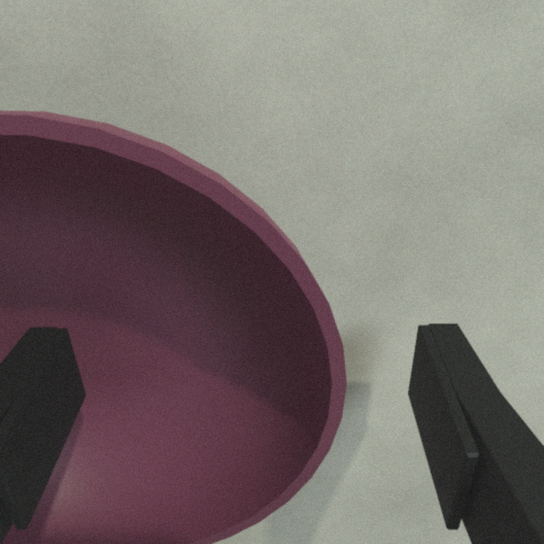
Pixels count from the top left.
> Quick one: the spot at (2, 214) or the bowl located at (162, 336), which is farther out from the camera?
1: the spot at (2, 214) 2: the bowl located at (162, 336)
2
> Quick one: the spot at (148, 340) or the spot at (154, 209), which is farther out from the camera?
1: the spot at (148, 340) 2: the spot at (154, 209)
1
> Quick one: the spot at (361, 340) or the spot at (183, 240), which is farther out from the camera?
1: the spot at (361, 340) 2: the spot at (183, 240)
1
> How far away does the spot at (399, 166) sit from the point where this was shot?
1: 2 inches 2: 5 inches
2
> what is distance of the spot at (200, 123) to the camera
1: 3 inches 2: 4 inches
2
